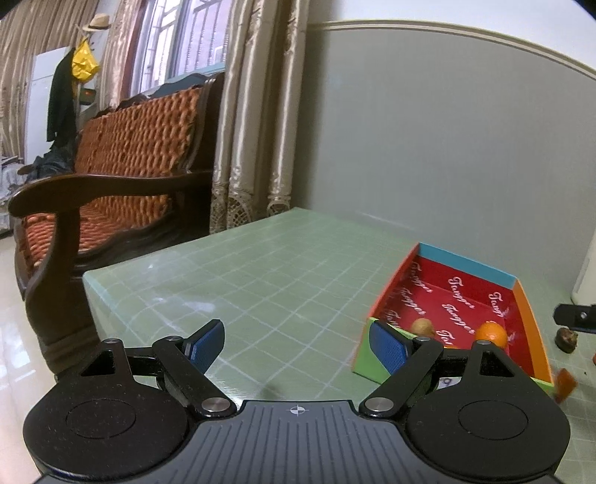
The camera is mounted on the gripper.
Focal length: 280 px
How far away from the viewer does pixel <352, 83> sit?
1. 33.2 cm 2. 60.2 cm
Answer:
2.
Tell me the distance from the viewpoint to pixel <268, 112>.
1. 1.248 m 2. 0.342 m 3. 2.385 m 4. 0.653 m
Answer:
4.
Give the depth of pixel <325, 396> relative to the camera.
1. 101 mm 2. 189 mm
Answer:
2.
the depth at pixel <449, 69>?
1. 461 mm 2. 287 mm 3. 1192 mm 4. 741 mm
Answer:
1.
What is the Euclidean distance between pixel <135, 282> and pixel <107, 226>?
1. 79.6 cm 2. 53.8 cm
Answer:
1.
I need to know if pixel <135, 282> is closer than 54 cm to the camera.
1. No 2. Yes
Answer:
2.
